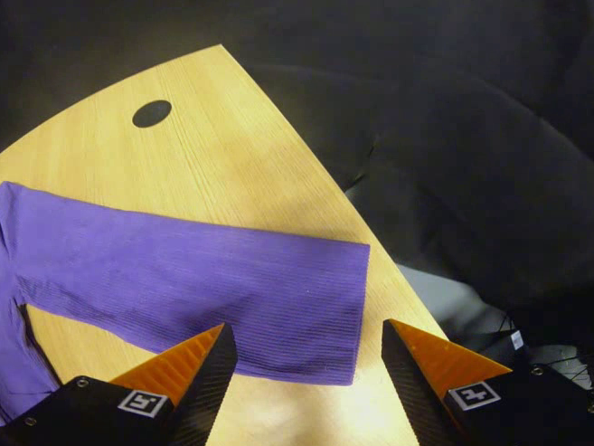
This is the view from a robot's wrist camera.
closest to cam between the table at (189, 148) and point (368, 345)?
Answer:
Point (368, 345).
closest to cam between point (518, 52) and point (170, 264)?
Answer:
Point (170, 264).
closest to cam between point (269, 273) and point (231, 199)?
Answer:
Point (269, 273).
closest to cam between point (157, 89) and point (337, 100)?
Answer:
Point (157, 89).
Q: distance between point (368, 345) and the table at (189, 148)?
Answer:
27.7 cm.
